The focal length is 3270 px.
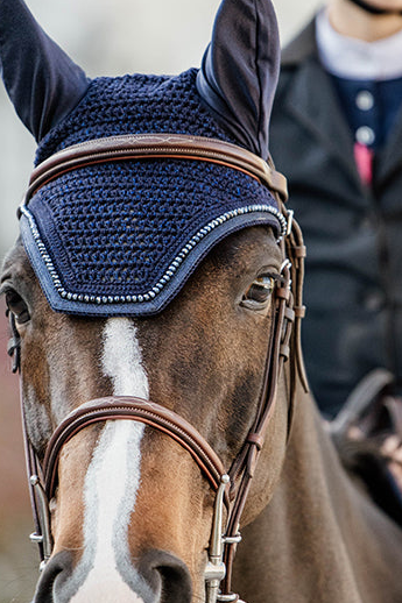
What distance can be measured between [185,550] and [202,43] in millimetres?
37277

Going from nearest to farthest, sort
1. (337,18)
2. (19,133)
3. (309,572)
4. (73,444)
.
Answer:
(73,444) → (309,572) → (337,18) → (19,133)

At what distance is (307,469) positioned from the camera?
18.0ft

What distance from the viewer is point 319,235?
24.1ft

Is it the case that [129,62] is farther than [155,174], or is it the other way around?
[129,62]

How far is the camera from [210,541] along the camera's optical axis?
469 centimetres

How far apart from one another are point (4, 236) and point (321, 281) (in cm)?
2182

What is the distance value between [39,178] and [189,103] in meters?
0.26

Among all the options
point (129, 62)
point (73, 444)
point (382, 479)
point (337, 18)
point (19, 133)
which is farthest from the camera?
point (129, 62)

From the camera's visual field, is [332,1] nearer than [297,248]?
No

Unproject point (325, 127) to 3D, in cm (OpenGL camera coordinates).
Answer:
(28, 39, -726)

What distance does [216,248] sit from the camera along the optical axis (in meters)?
4.80

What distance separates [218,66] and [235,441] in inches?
24.0

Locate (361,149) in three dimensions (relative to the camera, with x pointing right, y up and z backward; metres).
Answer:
(0.36, 0.34, -7.35)

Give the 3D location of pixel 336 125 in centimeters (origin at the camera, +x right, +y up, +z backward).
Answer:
(30, 39, -727)

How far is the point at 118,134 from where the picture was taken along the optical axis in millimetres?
4999

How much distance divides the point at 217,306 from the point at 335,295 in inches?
99.8

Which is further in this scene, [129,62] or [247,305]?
[129,62]

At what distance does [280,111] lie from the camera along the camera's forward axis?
7.55m

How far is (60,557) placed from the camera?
14.2 ft

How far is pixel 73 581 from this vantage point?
4.26 m

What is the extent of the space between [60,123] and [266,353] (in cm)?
51

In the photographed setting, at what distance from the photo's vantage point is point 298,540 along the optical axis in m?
5.49
